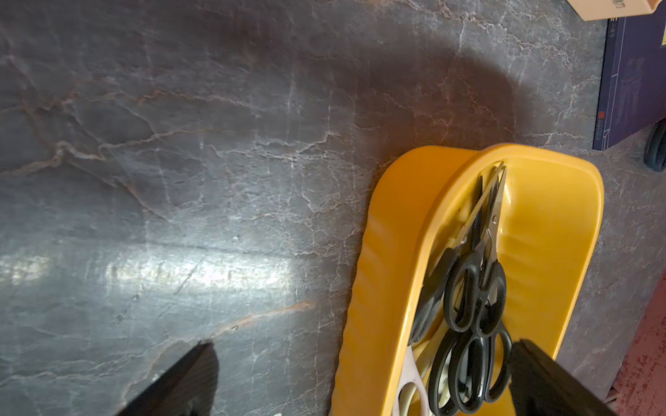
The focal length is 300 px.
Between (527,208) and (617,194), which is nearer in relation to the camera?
(527,208)

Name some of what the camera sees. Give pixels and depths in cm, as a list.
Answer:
- box wall (377, 291): 15.9 cm

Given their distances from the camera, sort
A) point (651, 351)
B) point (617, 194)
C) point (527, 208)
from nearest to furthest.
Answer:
point (527, 208)
point (617, 194)
point (651, 351)

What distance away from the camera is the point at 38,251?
13.0cm

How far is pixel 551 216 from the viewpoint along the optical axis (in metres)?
0.21

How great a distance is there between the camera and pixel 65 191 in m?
0.13

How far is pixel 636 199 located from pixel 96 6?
55.8cm

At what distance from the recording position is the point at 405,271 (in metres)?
0.13

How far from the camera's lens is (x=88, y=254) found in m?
0.14

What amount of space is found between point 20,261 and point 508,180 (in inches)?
10.91

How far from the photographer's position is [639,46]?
0.809 ft

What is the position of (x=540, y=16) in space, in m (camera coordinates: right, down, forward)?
(0.152, -0.131, 0.198)

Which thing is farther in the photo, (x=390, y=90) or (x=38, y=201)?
(x=390, y=90)

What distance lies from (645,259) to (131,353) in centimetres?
66.9

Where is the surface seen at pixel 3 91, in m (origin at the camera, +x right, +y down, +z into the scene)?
(-0.109, -0.037, 0.111)

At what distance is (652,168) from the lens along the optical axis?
0.35 m

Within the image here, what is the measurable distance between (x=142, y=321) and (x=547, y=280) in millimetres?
260

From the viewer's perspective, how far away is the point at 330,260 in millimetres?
189
